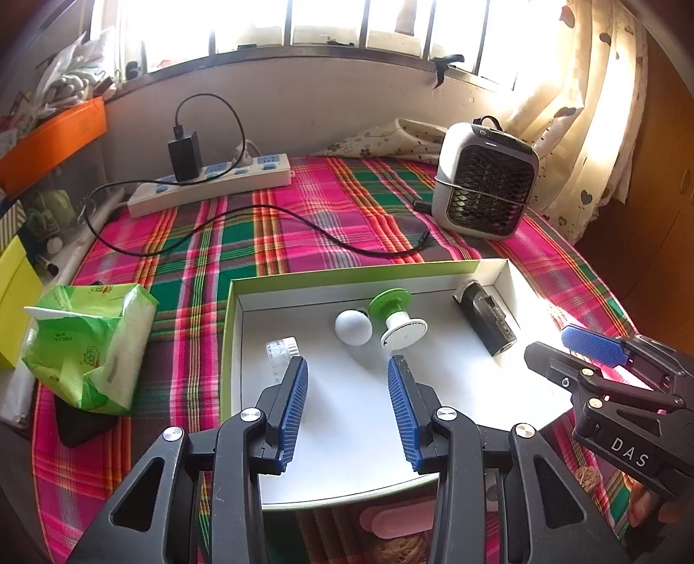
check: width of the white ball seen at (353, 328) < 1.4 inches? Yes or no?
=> Yes.
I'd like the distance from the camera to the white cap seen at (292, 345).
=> 15.7 centimetres.
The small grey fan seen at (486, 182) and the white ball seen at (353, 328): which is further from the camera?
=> The small grey fan.
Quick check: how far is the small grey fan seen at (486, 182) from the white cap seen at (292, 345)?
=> 25.0 centimetres.
